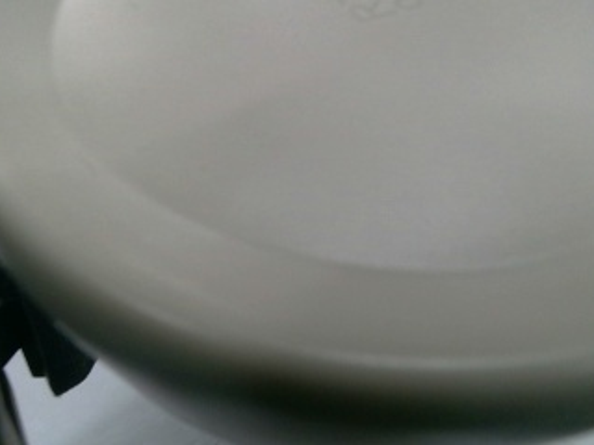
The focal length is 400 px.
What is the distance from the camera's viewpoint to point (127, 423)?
0.13 meters

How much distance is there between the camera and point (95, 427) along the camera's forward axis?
0.426ft

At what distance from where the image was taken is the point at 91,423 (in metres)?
0.13

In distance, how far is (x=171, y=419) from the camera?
132 millimetres

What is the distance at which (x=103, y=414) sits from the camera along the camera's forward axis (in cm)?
13.2

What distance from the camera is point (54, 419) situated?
13.1cm

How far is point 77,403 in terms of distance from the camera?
0.439ft

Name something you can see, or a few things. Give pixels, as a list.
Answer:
- bowl (351,186)
